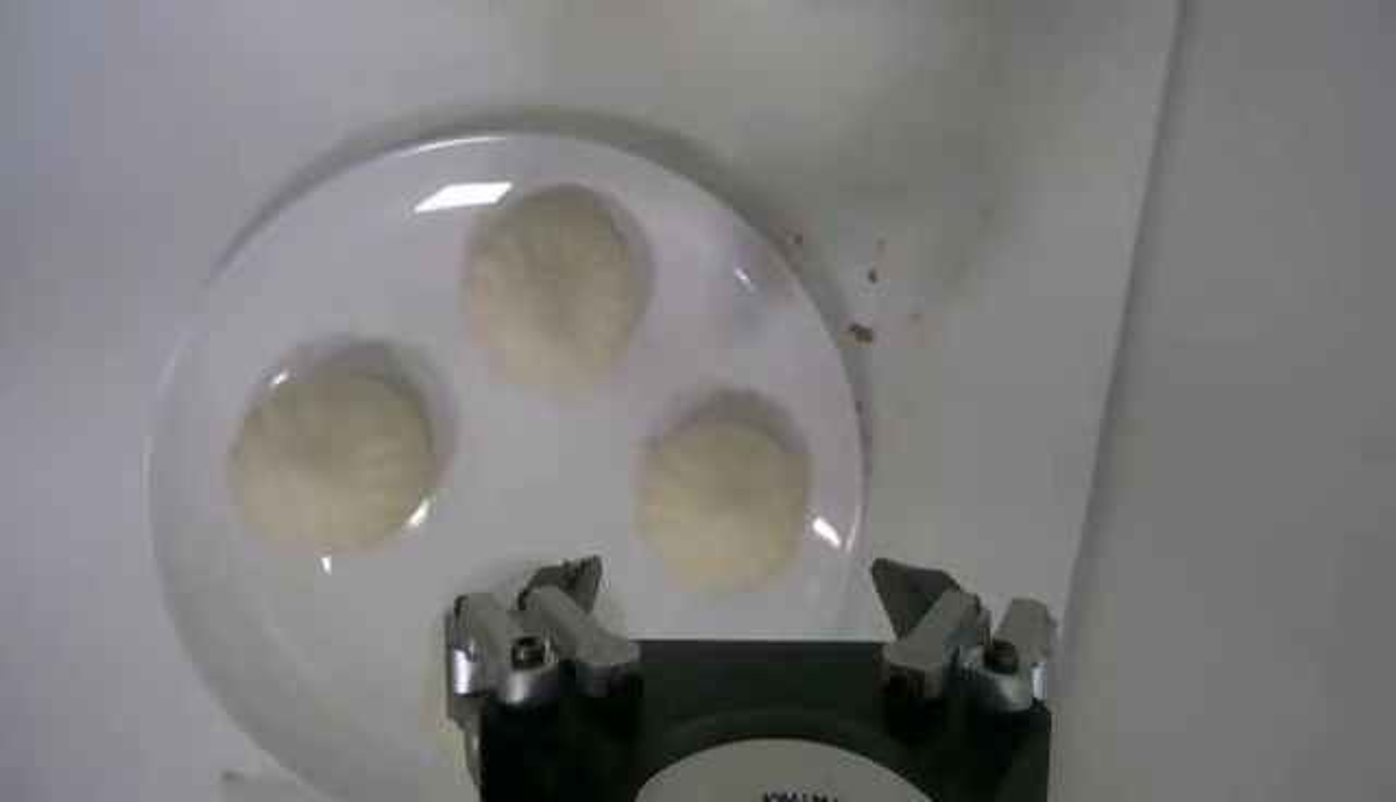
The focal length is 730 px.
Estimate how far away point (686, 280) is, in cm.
34.6
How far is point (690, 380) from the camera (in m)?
0.353
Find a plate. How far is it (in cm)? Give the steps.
Pixel: (308, 633)
Edges: (164, 588), (815, 303)
Apparent span = √((815 - 164)² + (588 - 303)²) = 711 px
Physical span ≈ 31.8 cm
Distance = focal length · physical span / apparent span = 730 · 31.8 / 711 = 32.6 cm
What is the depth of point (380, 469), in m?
0.299
